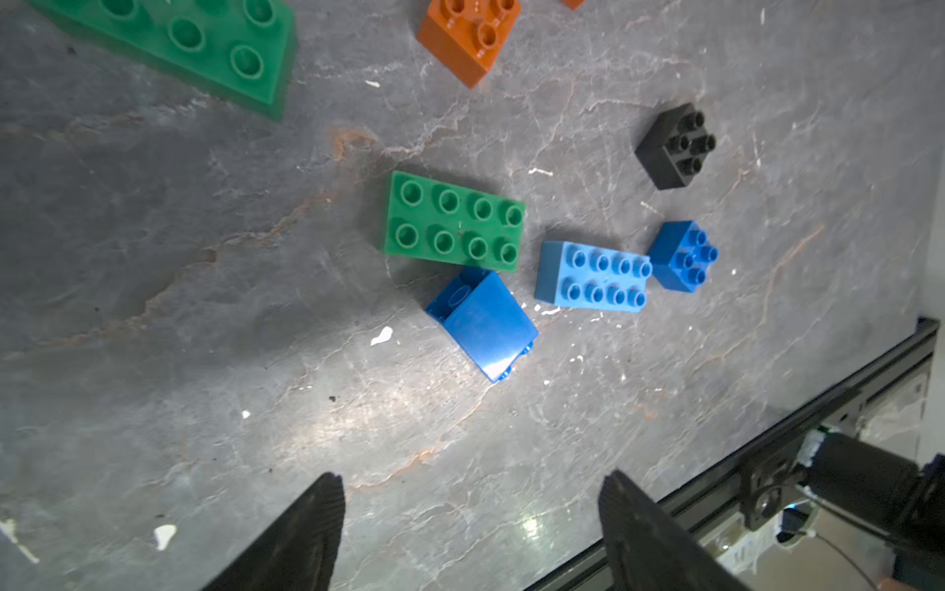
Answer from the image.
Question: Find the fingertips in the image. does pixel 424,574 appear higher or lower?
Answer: lower

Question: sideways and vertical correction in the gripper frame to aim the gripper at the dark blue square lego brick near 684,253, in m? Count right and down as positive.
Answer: [0.132, -0.020]

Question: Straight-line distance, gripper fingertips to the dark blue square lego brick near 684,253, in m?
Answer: 0.187

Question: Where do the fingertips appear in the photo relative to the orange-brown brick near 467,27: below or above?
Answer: below

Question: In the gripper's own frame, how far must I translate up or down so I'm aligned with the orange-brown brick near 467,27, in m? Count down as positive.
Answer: -0.120

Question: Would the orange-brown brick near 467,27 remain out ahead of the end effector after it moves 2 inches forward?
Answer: yep

